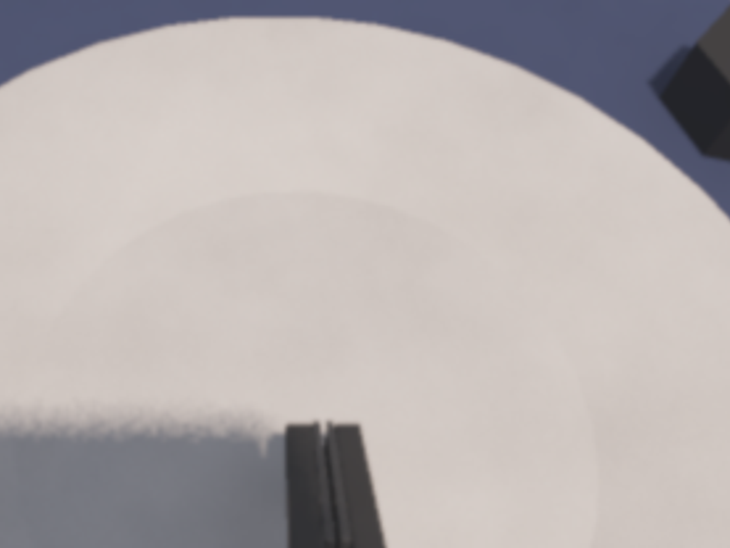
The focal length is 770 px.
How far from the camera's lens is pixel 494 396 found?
0.548 ft

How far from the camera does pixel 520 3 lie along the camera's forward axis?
247 mm

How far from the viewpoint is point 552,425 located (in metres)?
0.166

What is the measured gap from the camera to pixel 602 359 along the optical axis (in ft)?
0.570

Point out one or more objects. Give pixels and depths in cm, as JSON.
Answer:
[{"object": "plate", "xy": [138, 370], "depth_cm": 15.6}]

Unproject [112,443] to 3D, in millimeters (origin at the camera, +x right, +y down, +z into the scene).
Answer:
(-50, 33, 147)

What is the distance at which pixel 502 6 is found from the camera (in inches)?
9.64

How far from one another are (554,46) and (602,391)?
0.114 m

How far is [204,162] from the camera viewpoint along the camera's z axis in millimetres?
184

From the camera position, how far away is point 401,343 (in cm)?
17.0

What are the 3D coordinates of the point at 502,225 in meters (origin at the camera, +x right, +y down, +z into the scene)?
(0.032, -0.011, 0.189)

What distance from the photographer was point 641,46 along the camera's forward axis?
0.244 meters
